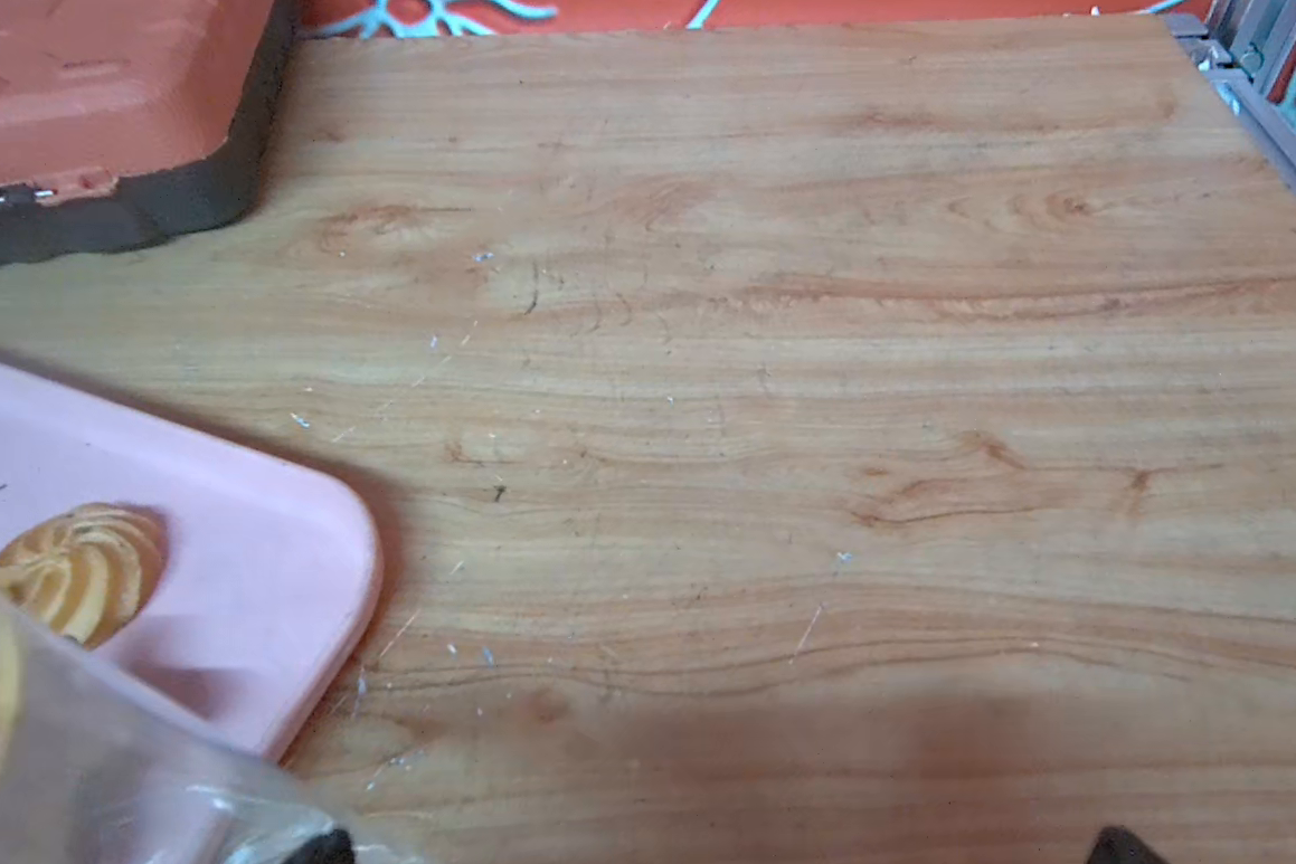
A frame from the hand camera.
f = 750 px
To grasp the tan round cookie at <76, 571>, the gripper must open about 3 cm.
